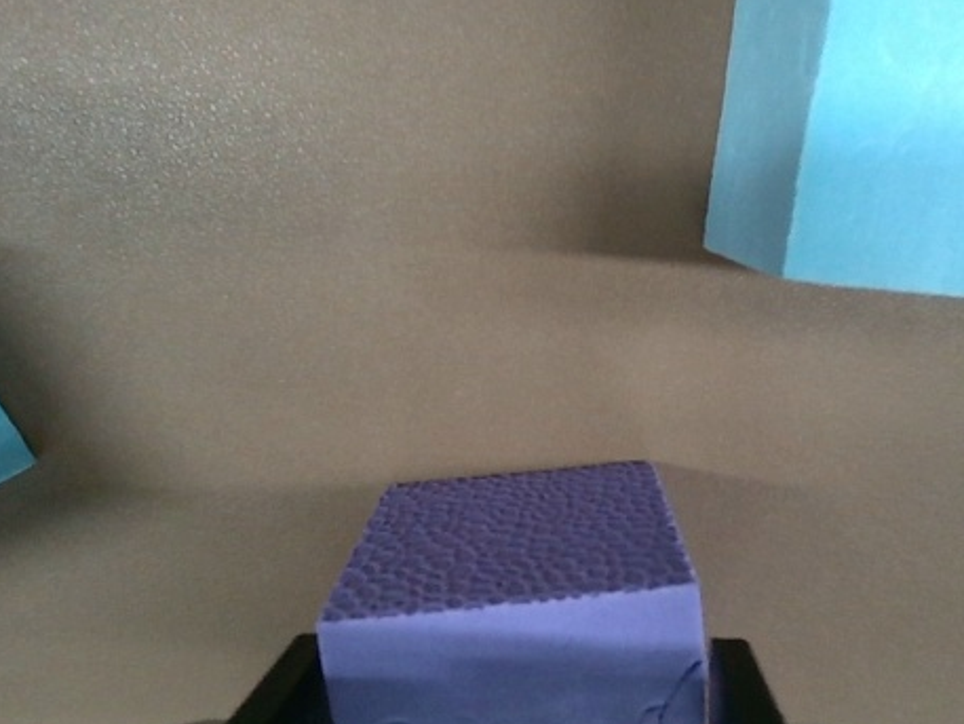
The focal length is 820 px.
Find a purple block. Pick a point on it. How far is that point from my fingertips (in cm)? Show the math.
Where the fingertips would meet: at (520, 698), depth: about 16.4 cm
Purple block: at (511, 634), depth: about 12.6 cm
Forward = object depth - fingertip depth = 12.6 - 16.4 = -3.8 cm
Right of the fingertips: about 0.1 cm
Down from the fingertips: about -2.4 cm
Distance = sqrt(forward^2 + right^2 + down^2) = sqrt((-3.8)^2 + 0.1^2 + (-2.4)^2) = 4.5 cm
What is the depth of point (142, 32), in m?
0.16
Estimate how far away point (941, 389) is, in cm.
18.3
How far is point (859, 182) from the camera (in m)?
0.11
